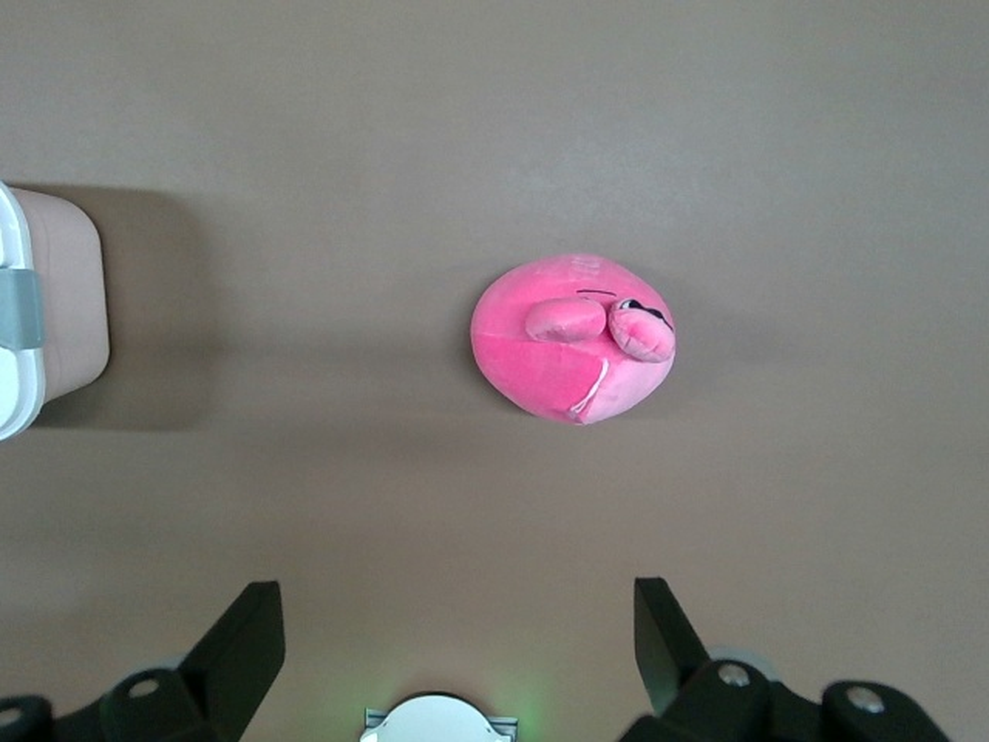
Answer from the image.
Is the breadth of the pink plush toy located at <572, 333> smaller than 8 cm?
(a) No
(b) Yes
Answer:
(a) No
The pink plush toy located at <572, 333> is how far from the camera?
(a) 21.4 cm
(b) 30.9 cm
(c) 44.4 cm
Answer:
(c) 44.4 cm
